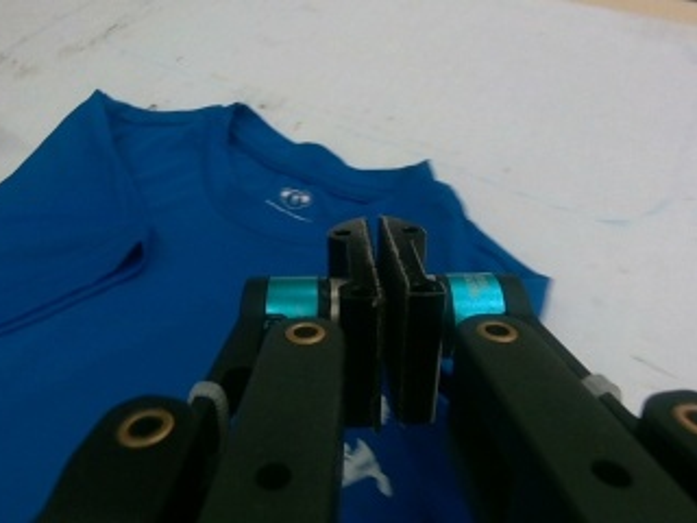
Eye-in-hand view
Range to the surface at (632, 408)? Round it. The camera is separated from the surface at (632, 408) by 0.18 m.
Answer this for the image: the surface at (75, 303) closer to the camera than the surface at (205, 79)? yes
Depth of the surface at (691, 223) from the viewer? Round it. The image puts the surface at (691, 223) at a depth of 0.23 m.
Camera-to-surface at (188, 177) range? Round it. The surface at (188, 177) sits 0.26 m from the camera.
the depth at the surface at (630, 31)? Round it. The camera is separated from the surface at (630, 31) by 0.33 m.
